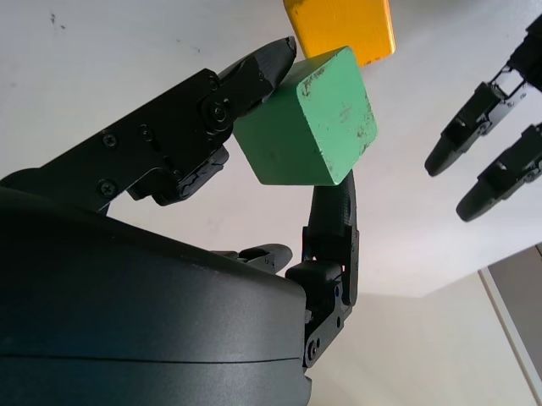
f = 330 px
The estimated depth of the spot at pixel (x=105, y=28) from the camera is 24.4cm.
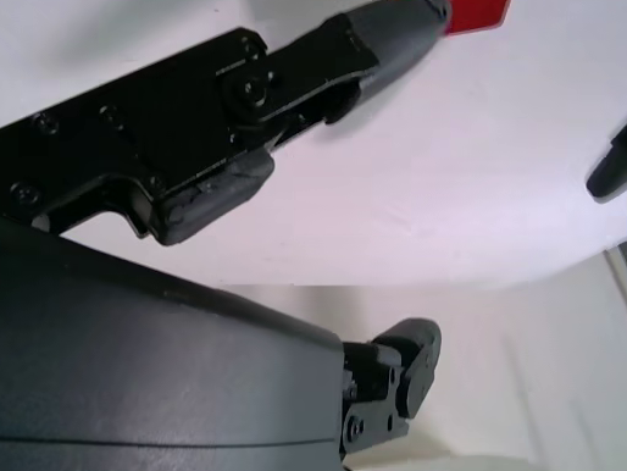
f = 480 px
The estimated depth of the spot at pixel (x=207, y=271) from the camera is 58.6cm.
